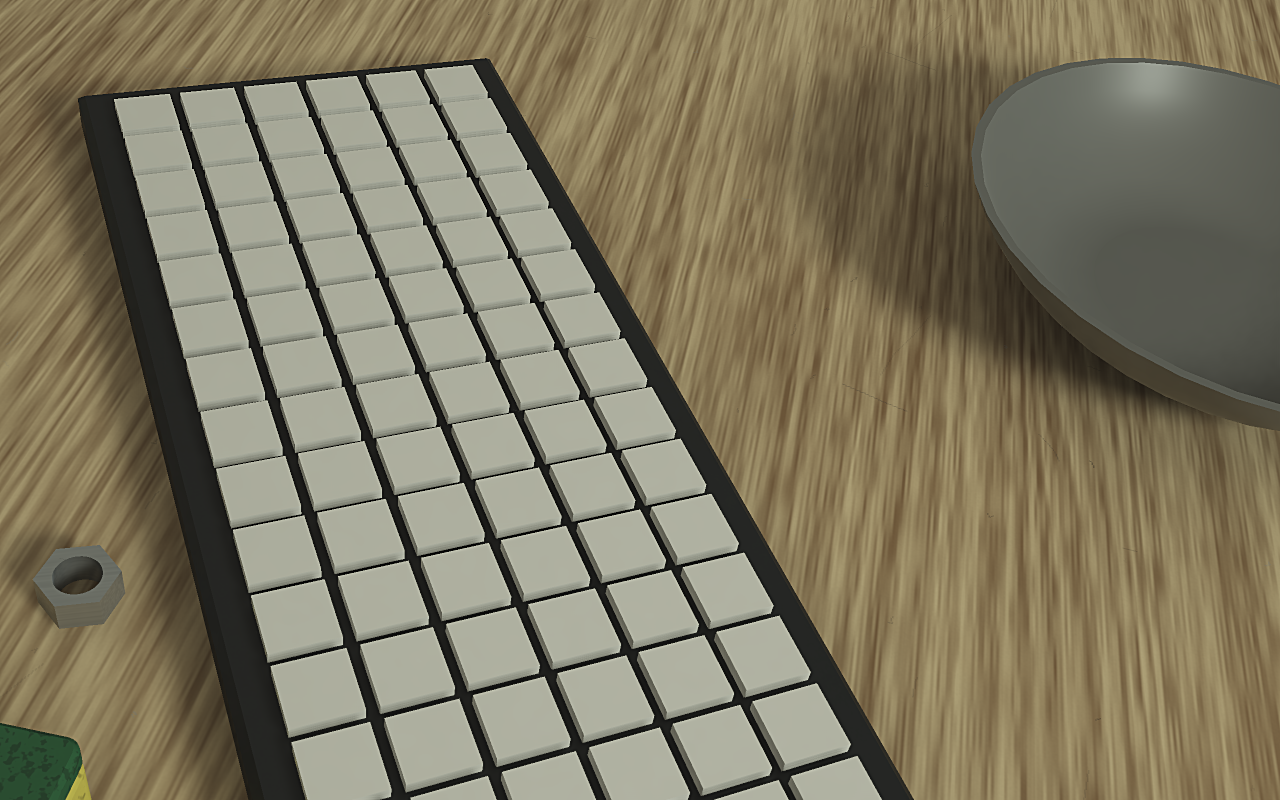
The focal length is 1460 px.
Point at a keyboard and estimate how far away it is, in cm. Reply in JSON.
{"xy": [445, 464], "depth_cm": 35.1}
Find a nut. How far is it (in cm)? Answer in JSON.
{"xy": [71, 571], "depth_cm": 33.0}
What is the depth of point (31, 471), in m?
0.353
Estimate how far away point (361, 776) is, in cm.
29.0
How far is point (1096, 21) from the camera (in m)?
0.593
